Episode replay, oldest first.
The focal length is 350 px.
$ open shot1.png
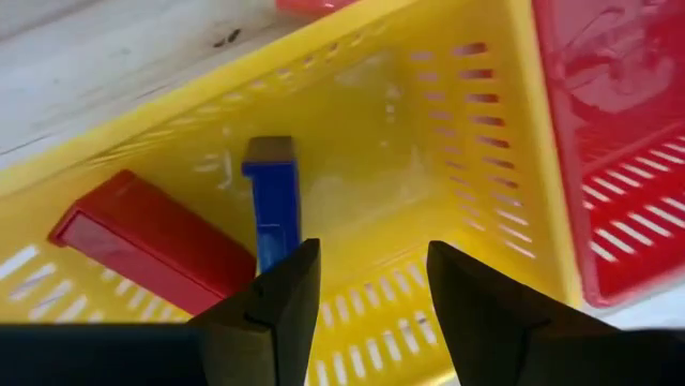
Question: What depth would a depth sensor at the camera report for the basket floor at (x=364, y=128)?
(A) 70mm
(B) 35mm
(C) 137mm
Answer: (C)

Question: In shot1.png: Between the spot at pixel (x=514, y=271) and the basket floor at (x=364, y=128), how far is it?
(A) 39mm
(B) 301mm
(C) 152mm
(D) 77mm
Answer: (D)

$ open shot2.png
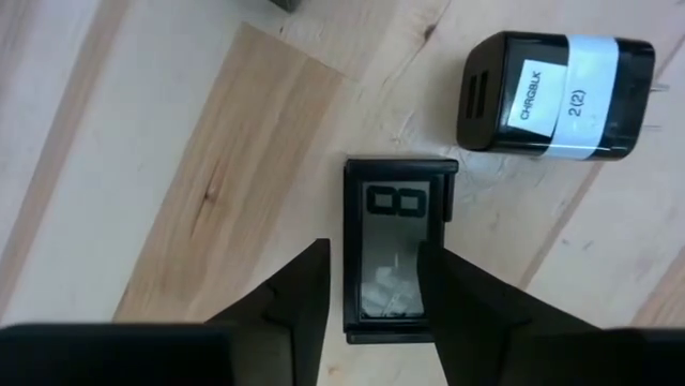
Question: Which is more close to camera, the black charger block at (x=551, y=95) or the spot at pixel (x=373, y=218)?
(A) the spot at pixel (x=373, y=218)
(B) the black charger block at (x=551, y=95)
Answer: (B)

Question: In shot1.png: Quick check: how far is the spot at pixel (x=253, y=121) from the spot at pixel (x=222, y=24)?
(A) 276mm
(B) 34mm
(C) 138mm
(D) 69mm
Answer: (B)

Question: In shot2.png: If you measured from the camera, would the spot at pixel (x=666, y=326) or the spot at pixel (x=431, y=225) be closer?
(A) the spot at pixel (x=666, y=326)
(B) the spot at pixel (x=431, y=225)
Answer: (B)

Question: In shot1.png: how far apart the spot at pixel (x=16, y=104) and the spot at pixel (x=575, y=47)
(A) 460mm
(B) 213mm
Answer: (B)

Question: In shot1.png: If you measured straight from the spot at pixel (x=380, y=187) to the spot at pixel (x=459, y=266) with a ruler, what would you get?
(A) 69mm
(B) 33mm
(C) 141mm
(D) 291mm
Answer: (A)

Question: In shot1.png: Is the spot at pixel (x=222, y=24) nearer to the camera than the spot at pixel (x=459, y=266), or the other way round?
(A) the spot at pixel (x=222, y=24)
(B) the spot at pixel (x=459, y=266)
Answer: (B)

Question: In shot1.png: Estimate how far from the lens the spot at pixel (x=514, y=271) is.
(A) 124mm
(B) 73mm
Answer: (A)

